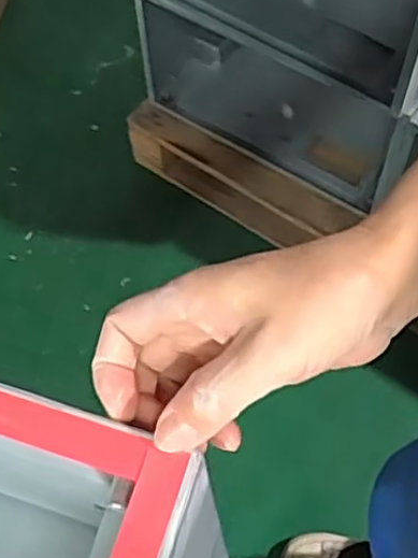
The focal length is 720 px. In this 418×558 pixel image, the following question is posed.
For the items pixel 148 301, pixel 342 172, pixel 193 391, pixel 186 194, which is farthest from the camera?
pixel 186 194

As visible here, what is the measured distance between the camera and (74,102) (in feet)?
5.52

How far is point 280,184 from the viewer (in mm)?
1412

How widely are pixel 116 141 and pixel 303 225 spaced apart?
0.49 meters

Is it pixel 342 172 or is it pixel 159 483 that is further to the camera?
pixel 342 172

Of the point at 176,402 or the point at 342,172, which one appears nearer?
the point at 176,402

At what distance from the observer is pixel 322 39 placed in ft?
3.69

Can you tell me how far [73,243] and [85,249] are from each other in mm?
30

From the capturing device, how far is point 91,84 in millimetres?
1699

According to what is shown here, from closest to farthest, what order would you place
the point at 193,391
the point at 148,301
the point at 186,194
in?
the point at 193,391
the point at 148,301
the point at 186,194

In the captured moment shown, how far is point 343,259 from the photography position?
0.836 ft

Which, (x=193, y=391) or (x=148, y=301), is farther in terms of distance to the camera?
(x=148, y=301)

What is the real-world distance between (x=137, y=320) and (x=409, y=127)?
0.90 meters

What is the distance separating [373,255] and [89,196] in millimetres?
1399

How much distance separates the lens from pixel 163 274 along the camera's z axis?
1.51 metres

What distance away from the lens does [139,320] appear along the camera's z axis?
27.5 centimetres

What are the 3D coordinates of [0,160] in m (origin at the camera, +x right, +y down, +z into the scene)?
(-0.465, -0.264, 1.605)

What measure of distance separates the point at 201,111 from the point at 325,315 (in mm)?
1243

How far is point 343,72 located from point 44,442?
960 mm

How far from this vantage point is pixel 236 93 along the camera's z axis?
152.9cm

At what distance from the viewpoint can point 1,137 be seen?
5.274ft

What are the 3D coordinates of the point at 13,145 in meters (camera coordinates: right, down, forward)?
(-0.433, -0.296, 1.595)

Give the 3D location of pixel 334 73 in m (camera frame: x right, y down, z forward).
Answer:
(0.195, -0.320, 1.127)
